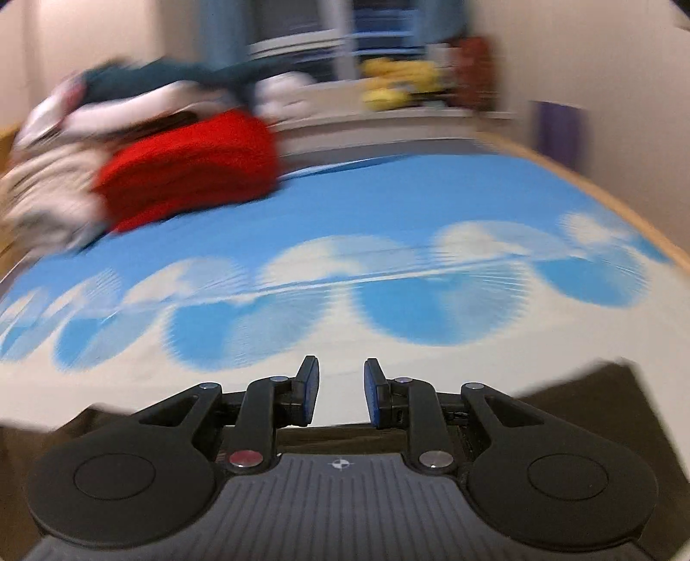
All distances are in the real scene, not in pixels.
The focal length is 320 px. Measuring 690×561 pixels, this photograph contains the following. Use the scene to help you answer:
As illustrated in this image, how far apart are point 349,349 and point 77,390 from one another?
434 mm

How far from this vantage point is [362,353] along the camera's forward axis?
0.39 metres

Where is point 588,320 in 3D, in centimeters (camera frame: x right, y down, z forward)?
(34.9, 4.2, 35.9)

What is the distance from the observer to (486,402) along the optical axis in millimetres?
80

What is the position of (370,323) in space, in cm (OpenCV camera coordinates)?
(3.7, 4.4, 42.4)

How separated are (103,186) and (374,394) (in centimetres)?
103.1

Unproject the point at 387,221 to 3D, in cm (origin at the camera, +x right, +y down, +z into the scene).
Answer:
(9.6, -14.5, 66.6)

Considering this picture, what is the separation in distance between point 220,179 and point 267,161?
0.14 meters

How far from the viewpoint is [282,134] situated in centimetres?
122.9

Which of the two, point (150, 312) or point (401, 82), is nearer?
point (150, 312)

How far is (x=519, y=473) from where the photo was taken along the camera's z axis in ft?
0.16

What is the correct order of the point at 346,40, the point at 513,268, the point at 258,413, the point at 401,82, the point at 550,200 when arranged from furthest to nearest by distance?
the point at 346,40, the point at 401,82, the point at 550,200, the point at 513,268, the point at 258,413

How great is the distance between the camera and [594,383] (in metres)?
0.28

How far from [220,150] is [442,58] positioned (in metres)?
1.40

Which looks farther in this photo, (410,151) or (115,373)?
(410,151)

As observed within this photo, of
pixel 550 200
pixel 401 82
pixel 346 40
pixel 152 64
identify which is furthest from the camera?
pixel 346 40

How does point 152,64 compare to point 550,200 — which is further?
point 152,64

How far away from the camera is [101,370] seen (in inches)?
15.62

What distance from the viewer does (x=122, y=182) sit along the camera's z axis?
29.39 inches

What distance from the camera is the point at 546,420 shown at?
2.56 inches

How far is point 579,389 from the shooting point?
0.28m

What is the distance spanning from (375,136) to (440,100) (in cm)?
37.7

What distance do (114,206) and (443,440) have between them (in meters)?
1.08
